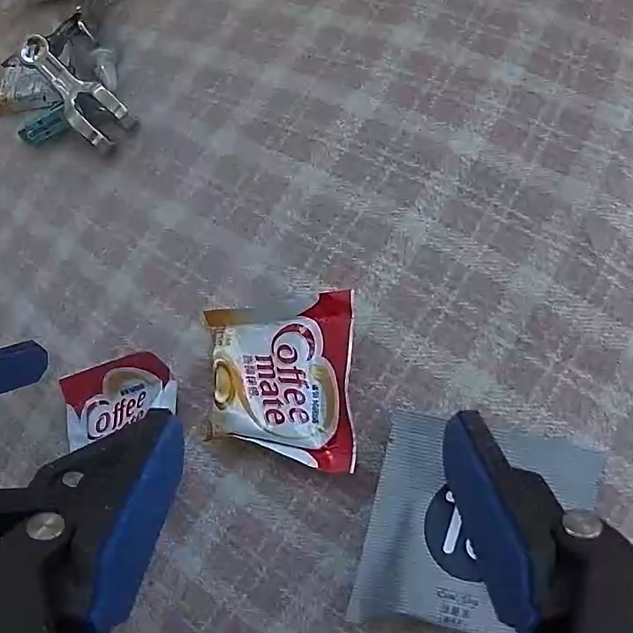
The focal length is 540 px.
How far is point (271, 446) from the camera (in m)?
0.184
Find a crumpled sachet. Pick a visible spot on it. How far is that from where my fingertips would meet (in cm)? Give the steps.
Where the fingertips would meet: pixel (317, 428), depth: about 12.9 cm
Crumpled sachet: pixel (284, 386), depth: about 18.6 cm
Ahead = object depth - fingertip depth = 18.6 - 12.9 = 5.7 cm
Right of the fingertips: about -1.1 cm
Down from the fingertips: about 0.1 cm
Total distance = sqrt(ahead^2 + right^2 + down^2) = sqrt(5.7^2 + (-1.1)^2 + 0.1^2) = 5.8 cm
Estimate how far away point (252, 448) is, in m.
0.192
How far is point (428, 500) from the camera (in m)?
0.168
